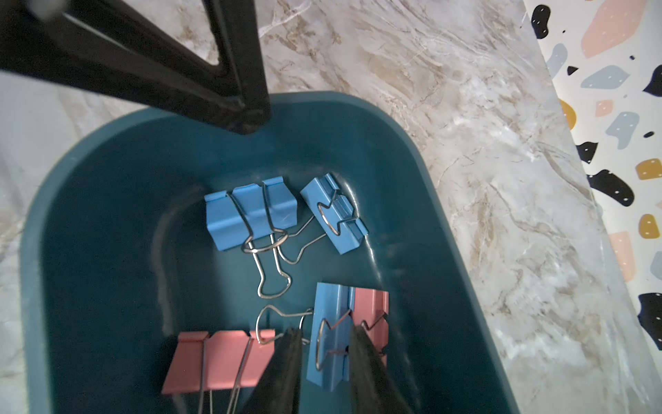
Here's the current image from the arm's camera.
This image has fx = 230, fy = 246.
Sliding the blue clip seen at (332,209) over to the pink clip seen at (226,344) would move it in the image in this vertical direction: down.
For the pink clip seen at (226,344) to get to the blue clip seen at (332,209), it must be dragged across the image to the right.
